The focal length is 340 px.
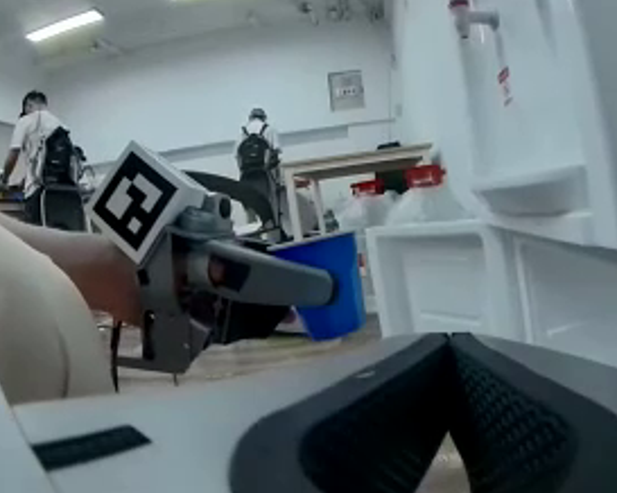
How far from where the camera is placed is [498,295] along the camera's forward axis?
0.447 metres

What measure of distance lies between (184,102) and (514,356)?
5663mm

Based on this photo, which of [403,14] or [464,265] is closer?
[464,265]

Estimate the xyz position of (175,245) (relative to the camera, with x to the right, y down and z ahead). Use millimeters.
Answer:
(-94, 1, 258)

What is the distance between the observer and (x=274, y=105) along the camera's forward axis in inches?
185.41

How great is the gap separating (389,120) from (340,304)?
4617 mm

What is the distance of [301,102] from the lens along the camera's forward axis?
15.166 ft

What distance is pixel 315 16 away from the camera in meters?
4.288

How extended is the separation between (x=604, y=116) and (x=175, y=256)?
11.77 inches

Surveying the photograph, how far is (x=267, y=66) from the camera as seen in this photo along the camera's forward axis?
4.633 m

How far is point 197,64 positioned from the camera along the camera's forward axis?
4.859 metres

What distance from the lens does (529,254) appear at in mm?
388

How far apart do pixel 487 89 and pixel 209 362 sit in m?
1.203

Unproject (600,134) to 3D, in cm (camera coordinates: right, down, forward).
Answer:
(16.3, -5.9, 13.8)

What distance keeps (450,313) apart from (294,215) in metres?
1.828

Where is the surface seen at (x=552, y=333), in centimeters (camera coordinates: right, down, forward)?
(31.8, 14.0, 39.3)

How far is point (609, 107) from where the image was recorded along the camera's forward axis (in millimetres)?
131

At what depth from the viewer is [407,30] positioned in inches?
99.43

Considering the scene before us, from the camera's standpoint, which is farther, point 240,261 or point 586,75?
point 240,261

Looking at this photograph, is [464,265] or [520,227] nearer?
[520,227]

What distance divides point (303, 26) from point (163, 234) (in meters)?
5.183

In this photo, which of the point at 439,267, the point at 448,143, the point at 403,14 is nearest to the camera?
the point at 439,267

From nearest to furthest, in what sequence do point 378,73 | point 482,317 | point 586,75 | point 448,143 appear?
point 586,75
point 482,317
point 448,143
point 378,73
